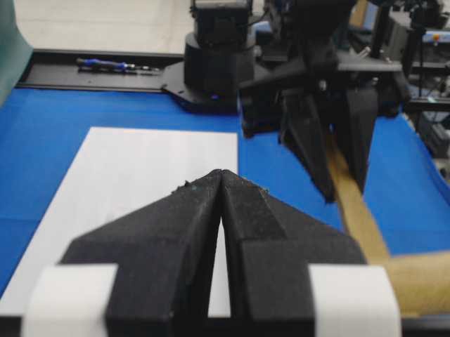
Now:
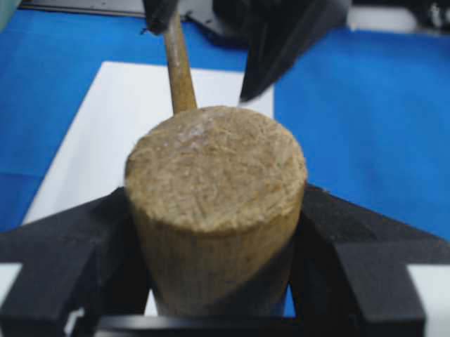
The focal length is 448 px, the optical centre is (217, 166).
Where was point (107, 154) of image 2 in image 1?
[95, 199]
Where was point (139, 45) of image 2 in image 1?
[121, 114]
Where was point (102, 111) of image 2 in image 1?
[90, 167]
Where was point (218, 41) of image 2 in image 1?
[190, 107]
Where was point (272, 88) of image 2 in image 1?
[237, 142]
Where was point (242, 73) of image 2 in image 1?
[212, 132]
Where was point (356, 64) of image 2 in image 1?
hidden
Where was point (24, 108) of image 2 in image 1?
[21, 167]
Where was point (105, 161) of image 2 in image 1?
[94, 206]
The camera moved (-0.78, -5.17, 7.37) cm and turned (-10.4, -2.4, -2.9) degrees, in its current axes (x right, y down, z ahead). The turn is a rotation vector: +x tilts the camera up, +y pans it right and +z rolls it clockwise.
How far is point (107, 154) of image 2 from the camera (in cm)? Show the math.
Match in image 1: (95, 199)
Lens distortion: small
With the camera's turn undone = (95, 199) rotated by (10.4, 2.4, 2.9) degrees = (115, 112)
Parallax in y = 112 - 154 = -42 px
Pixels from centre = 112 - 166 = -54 px
Depth = (focal length * move down - pixels from centre * move ahead) / parallax = (448 * (-5.17) - (-54) * 7.37) / (-42) = (-2316.16 - (-397.98)) / (-42) = -1918.18 / (-42) = 45.7 cm
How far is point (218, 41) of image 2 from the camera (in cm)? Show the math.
Match in image 1: (190, 107)
Lens distortion: small
With the camera's turn undone = (190, 107) rotated by (10.4, 2.4, 2.9) degrees = (213, 21)
Parallax in y = 21 - 41 = -20 px
Pixels from centre = 21 - 166 = -145 px
Depth = (focal length * move down - pixels from centre * move ahead) / parallax = (448 * (-5.17) - (-145) * 7.37) / (-20) = (-2316.16 - (-1068.65)) / (-20) = -1247.51 / (-20) = 62.4 cm
